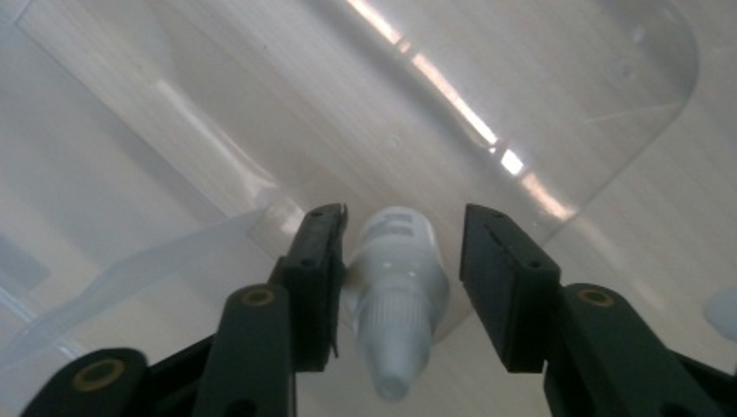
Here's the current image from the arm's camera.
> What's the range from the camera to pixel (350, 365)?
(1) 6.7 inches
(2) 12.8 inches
1
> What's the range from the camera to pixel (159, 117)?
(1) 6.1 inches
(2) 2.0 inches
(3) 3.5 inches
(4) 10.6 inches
1
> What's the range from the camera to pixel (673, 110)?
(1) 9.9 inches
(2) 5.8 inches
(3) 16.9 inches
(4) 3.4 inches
2
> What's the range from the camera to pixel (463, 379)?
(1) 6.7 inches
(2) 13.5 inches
1
